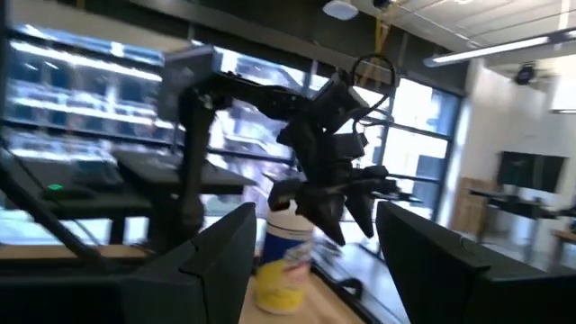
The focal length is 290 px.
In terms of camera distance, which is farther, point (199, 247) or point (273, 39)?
point (273, 39)

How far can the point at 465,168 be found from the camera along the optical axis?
185.86 inches

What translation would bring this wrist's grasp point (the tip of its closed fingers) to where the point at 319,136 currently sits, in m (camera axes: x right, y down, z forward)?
(0.026, -0.056, 0.313)

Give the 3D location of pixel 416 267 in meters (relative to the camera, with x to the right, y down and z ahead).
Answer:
(0.033, 0.029, 0.079)

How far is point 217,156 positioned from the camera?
3.652 metres

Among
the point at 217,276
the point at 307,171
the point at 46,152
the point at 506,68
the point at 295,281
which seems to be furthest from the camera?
the point at 506,68

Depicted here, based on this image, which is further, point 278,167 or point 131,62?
point 278,167

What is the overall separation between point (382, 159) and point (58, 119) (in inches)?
161.02

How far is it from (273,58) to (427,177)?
126.44 inches

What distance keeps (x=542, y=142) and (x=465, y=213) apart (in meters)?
1.492

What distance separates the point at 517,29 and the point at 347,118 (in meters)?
4.319

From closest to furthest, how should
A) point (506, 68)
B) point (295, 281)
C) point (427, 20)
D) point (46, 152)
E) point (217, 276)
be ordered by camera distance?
point (217, 276)
point (295, 281)
point (46, 152)
point (427, 20)
point (506, 68)

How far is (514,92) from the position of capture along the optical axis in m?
4.453

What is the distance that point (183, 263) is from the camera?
6.2 centimetres

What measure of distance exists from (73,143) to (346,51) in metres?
3.256

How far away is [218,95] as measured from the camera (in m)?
0.610

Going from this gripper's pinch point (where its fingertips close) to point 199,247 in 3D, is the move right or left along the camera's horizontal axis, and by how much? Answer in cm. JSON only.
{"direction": "left", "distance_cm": 3.3}

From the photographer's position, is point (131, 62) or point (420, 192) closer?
point (131, 62)

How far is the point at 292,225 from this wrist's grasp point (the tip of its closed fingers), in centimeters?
47.7

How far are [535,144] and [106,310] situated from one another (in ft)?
18.317

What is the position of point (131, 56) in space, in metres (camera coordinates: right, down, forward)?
(-1.634, -1.067, 2.920)

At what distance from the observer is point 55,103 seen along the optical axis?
2793 millimetres

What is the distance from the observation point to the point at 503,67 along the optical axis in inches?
175.64

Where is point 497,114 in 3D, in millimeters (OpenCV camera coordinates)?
(3182, -740, 4531)

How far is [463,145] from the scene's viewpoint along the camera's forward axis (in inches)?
185.11

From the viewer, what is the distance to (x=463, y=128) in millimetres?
4702

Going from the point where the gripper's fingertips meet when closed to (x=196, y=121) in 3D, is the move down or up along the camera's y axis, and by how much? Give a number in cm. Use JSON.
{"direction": "up", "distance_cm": 10.5}
